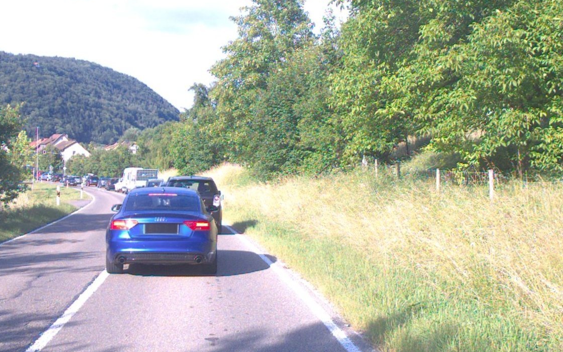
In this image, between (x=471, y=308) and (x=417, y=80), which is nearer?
(x=471, y=308)

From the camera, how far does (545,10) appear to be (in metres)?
19.4

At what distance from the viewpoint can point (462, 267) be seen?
1120 centimetres

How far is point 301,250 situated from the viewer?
1720 cm

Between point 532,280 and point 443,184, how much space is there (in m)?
14.1

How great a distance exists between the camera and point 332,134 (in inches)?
1338

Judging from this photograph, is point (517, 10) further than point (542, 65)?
No

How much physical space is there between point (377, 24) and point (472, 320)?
13.7m

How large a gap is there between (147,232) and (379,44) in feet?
36.1

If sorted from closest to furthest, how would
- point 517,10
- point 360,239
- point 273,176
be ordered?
point 360,239 < point 517,10 < point 273,176

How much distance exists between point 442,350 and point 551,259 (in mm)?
1727

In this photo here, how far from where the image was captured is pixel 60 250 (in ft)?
57.5

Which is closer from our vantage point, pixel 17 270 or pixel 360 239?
pixel 17 270

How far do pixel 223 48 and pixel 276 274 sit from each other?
40.1 meters

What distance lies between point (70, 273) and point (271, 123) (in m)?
33.8

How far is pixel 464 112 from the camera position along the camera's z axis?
19652 millimetres

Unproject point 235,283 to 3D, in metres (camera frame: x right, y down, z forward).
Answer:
(-0.70, 1.56, 12.46)

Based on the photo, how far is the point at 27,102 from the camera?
1096 inches

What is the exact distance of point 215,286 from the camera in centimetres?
1206

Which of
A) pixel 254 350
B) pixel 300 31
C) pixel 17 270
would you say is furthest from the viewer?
pixel 300 31

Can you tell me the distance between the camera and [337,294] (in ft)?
35.8

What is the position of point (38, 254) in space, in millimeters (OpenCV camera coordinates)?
(-4987, 1534, 16605)

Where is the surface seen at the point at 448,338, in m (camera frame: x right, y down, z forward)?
(1.52, 1.40, 7.46)
